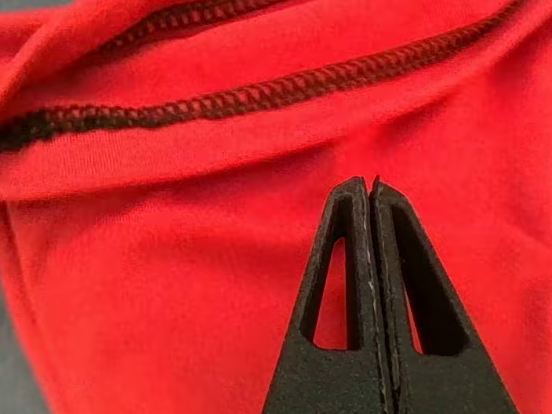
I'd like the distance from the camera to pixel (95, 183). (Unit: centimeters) It's roughly 12.4 centimeters from the lens.
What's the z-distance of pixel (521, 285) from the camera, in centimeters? 13.5 centimeters.
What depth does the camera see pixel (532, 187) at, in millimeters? It's about 140 millimeters away.
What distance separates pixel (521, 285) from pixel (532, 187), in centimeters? Around 2.8 centimeters.
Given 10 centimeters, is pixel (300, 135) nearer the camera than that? no
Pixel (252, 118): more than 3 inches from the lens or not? yes
